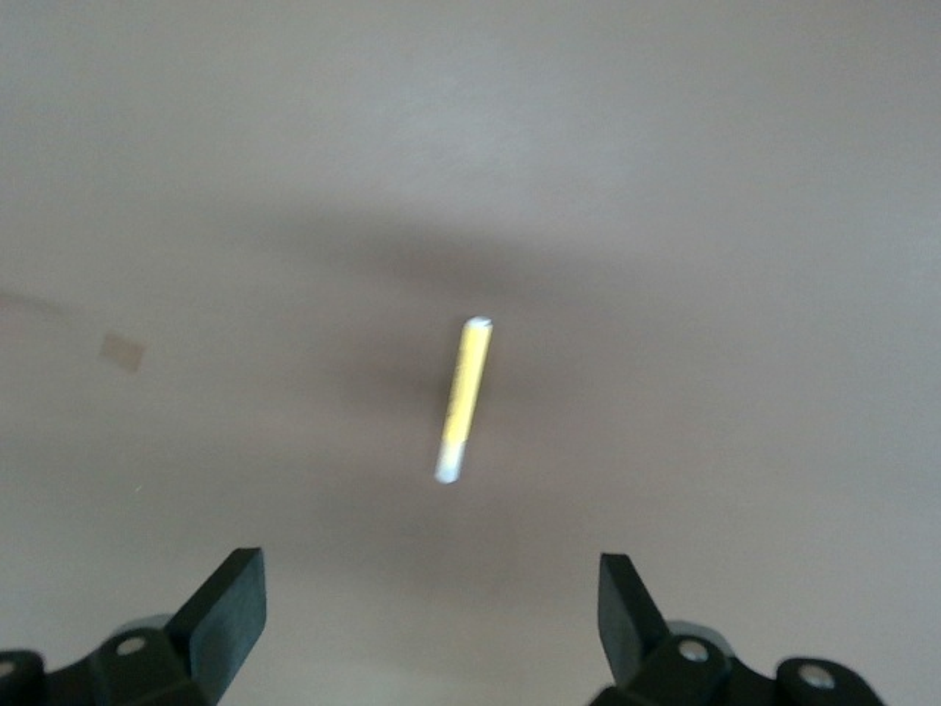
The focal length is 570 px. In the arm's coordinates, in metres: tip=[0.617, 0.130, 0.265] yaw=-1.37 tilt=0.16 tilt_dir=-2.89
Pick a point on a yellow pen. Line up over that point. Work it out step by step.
Yellow pen: pixel (475, 337)
Spot straight below the gripper: (453, 336)
Offset right in the image ≈ 0.016 m
Offset up in the image ≈ 0.000 m
Image right, in the arm's axes = (cos(yaw), sin(yaw)) = (cos(-1.37), sin(-1.37)) = (0.199, -0.980)
Image up, in the arm's axes = (-sin(yaw), cos(yaw)) = (0.980, 0.199)
Move = offset right · image right + offset up · image up = 0.016 · (0.199, -0.980) + 0.000 · (0.980, 0.199) = (0.003, -0.016) m
New position = tip + move = (0.617, 0.130) + (0.003, -0.016) = (0.620, 0.114) m
Length of the move = √(0.003² + (-0.016)²) = 0.016 m
Lined up already (within 0.02 m)? 0.016 < 0.02, so yes
